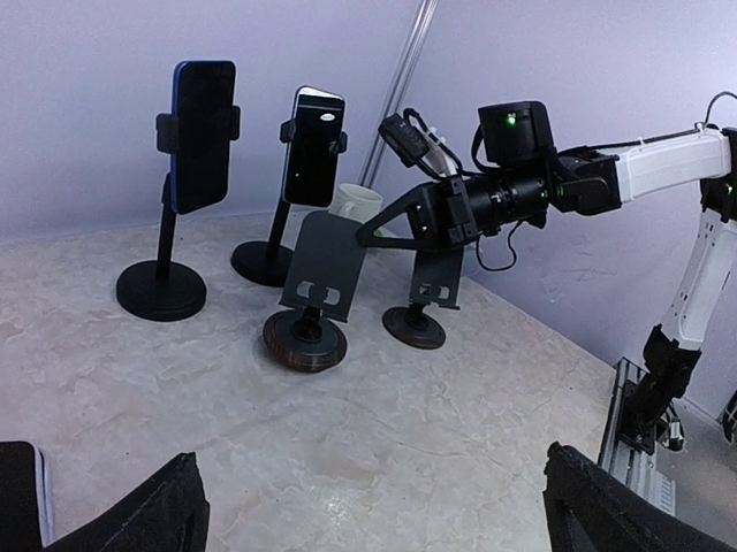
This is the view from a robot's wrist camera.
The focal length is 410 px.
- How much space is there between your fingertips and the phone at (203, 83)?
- 345 millimeters
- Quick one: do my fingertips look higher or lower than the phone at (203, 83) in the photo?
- lower
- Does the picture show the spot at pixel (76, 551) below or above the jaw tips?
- below
